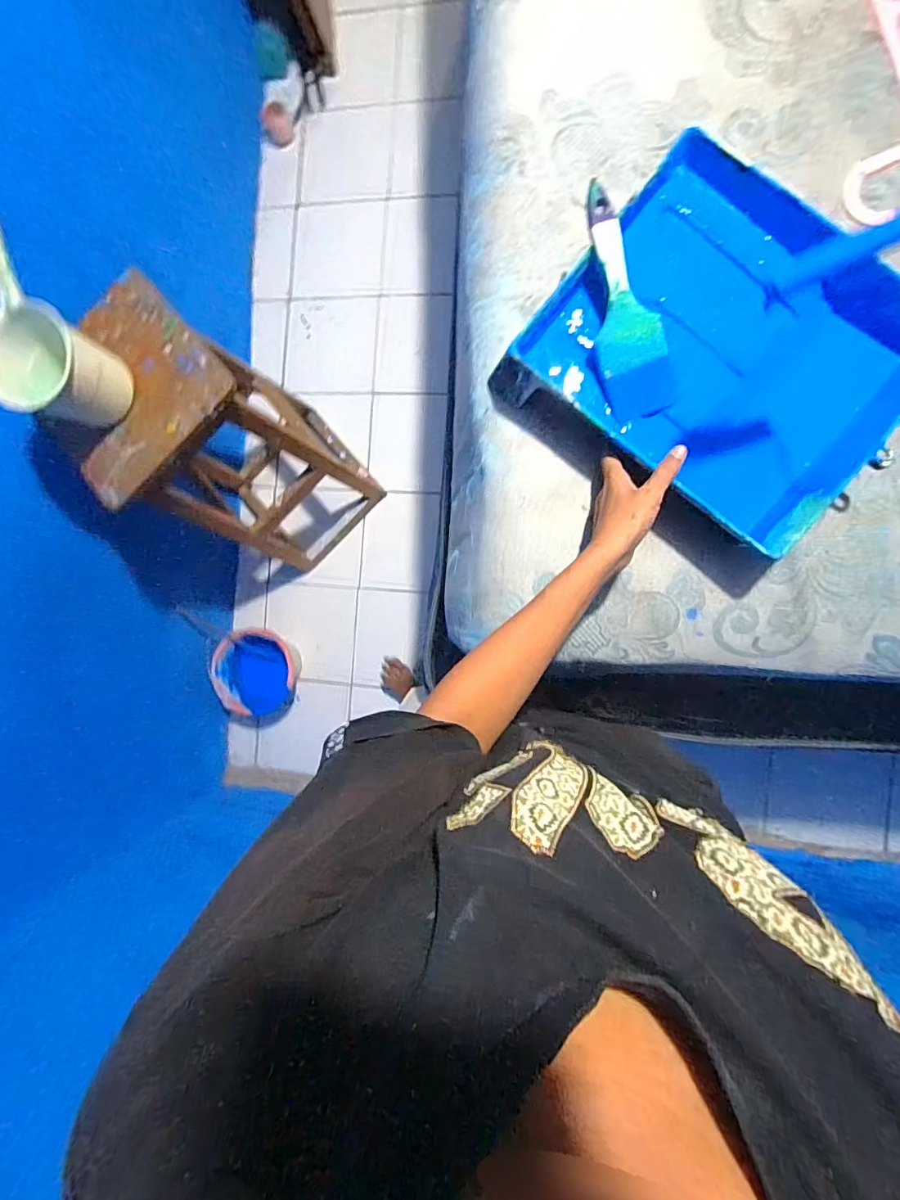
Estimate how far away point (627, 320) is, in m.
0.465
